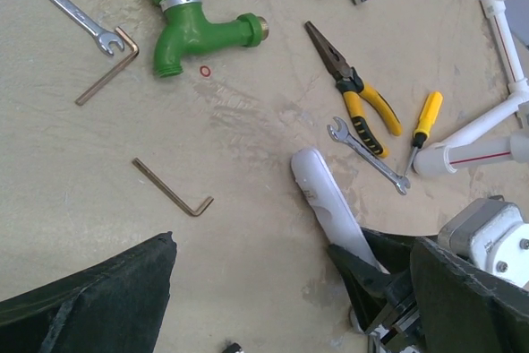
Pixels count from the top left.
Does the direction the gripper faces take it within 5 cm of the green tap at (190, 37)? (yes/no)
no
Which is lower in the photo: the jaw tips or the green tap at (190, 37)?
the jaw tips
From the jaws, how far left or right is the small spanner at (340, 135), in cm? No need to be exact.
right: 4 cm
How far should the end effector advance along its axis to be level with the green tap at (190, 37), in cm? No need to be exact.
18 cm
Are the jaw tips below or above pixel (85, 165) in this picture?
below
